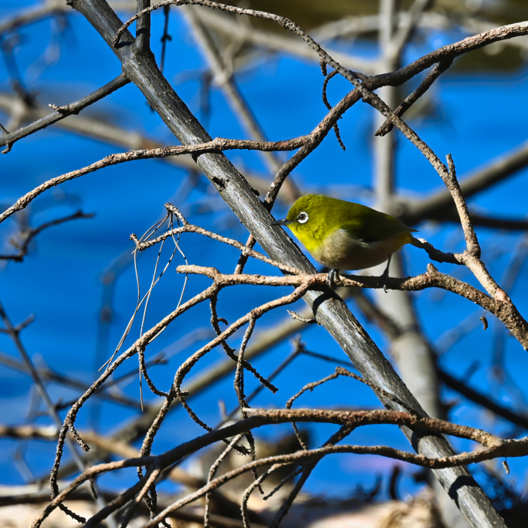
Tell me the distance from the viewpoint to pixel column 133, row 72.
The camera is 53.6 cm from pixel column 133, row 72.

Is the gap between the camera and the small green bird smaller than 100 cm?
yes

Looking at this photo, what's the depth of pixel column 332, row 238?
Depth: 57.6 cm.

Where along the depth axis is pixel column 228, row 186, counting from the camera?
I'd estimate 52.4 cm.

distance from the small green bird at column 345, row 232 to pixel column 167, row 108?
I get 14.8 cm.

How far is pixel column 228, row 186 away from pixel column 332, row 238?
I get 9.2 cm.

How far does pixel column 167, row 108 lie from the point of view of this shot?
Roughly 53.2 cm.

